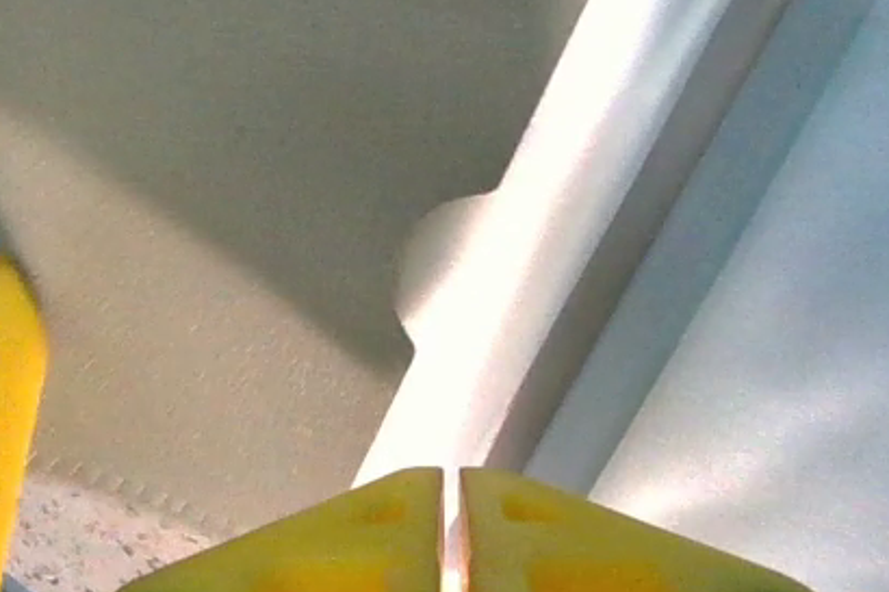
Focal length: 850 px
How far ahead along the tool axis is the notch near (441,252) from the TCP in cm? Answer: The approach depth from the fingertips to the notch near (441,252) is about 3 centimeters.
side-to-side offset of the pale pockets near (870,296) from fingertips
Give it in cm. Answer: Lining my fingers up with the pale pockets near (870,296) takes a sideways move of 4 centimeters to the right.
